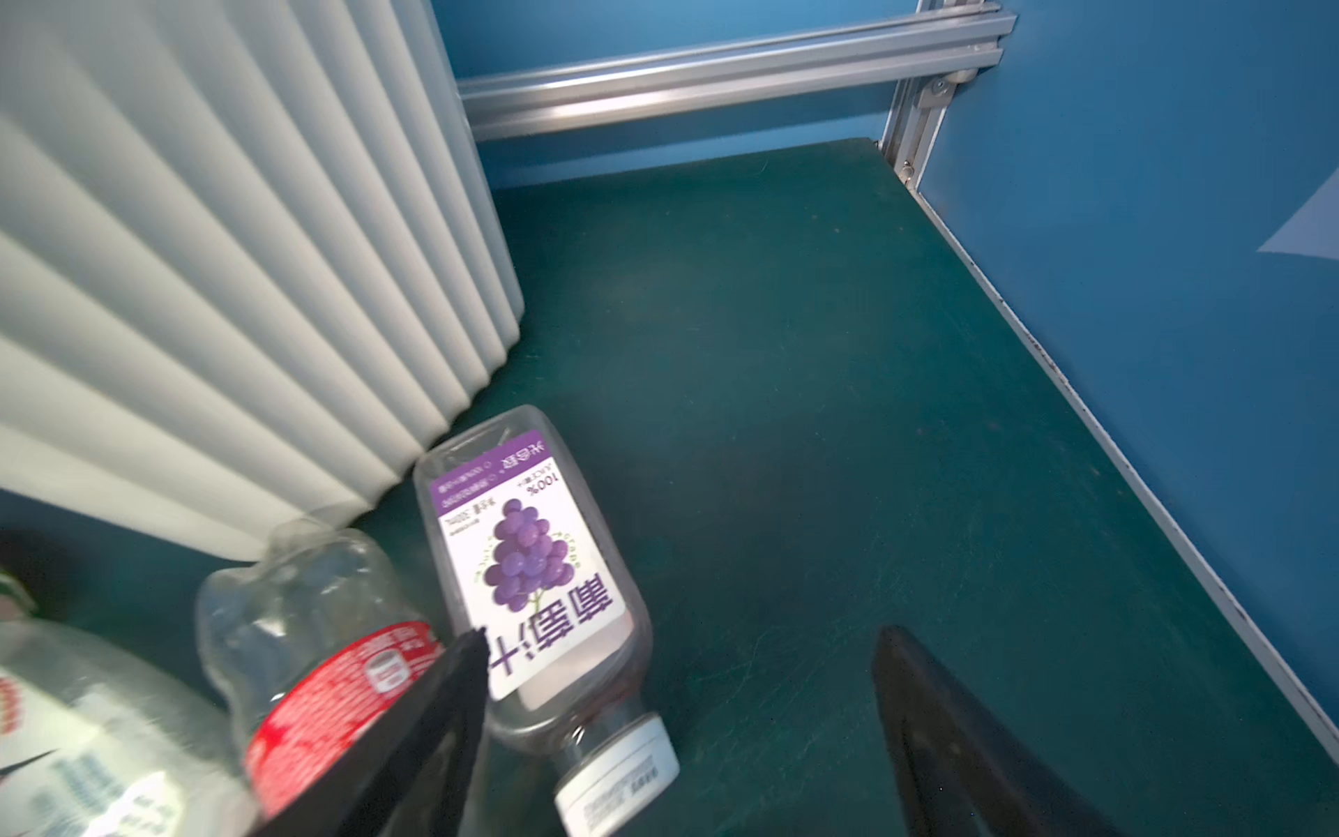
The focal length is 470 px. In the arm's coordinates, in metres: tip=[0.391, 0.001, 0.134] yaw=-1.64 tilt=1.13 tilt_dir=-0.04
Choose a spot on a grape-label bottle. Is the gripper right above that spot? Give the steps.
Grape-label bottle: pixel (528, 566)
Where the gripper would land: (688, 716)
Gap right in the picture ≈ -0.063 m
Gap up in the picture ≈ 0.046 m
Picture right, in the arm's axes = (cos(yaw), sin(yaw)) = (cos(-1.64), sin(-1.64)) = (-0.069, -0.998)
Picture up, in the arm's axes = (-sin(yaw), cos(yaw)) = (0.998, -0.069)
Move = gap right · picture right + gap up · picture up = -0.063 · (-0.069, -0.998) + 0.046 · (0.998, -0.069) = (0.050, 0.060) m
Goal = tip + move = (0.391, 0.001) + (0.050, 0.060) = (0.441, 0.061) m
Distance to move = √(0.050² + 0.060²) = 0.078 m
Lined up (within 0.02 m)? 0.078 ≥ 0.02, so no
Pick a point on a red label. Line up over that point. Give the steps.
Red label: pixel (339, 695)
Where the gripper would land: (688, 716)
Gap right in the picture ≈ -0.112 m
Gap up in the picture ≈ 0.001 m
Picture right, in the arm's axes = (cos(yaw), sin(yaw)) = (cos(-1.64), sin(-1.64)) = (-0.069, -0.998)
Picture up, in the arm's axes = (-sin(yaw), cos(yaw)) = (0.998, -0.069)
Move = gap right · picture right + gap up · picture up = -0.112 · (-0.069, -0.998) + 0.001 · (0.998, -0.069) = (0.009, 0.112) m
Goal = tip + move = (0.391, 0.001) + (0.009, 0.112) = (0.400, 0.113) m
Distance to move = √(0.009² + 0.112²) = 0.112 m
Lined up to begin with (within 0.02 m)? 0.112 ≥ 0.02, so no
